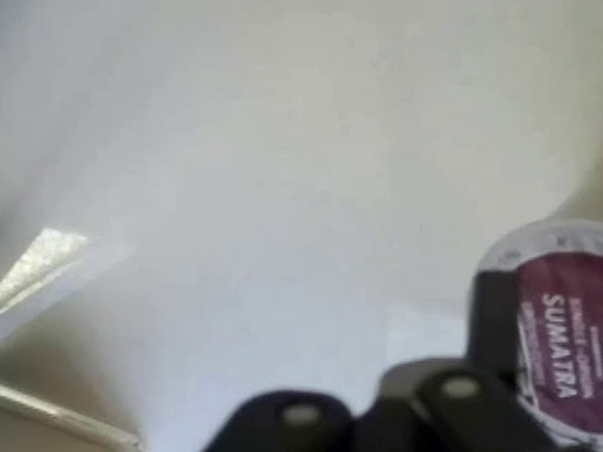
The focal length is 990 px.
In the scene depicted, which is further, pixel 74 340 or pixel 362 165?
pixel 74 340

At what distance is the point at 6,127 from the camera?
0.305m

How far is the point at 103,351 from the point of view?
0.329 meters

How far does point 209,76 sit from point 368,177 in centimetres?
4.8

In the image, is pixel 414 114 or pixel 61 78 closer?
pixel 414 114

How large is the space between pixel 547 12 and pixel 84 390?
21.0 cm

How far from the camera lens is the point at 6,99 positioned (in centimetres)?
29.9

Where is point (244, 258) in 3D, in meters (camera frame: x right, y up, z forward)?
(-0.014, -0.009, 0.278)

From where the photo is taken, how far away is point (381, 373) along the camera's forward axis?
268 millimetres

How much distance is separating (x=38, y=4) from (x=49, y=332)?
0.365 feet

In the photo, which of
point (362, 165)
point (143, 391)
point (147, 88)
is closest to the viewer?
point (362, 165)

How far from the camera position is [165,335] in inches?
12.20

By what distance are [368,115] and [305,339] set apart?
74 mm

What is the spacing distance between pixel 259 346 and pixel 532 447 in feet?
0.617

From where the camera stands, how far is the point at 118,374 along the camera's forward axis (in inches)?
12.98

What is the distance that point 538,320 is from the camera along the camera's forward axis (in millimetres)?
170

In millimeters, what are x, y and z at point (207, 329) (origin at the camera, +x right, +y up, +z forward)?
(-26, -30, 299)

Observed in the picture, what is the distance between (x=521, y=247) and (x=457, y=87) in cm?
6.3

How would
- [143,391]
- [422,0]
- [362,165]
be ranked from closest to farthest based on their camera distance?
[422,0], [362,165], [143,391]

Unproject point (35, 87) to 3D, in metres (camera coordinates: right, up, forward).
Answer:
(-0.070, 0.038, 0.290)

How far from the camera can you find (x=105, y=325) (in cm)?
32.2

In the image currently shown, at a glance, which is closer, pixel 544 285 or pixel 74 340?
pixel 544 285

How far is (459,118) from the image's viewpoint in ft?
0.725
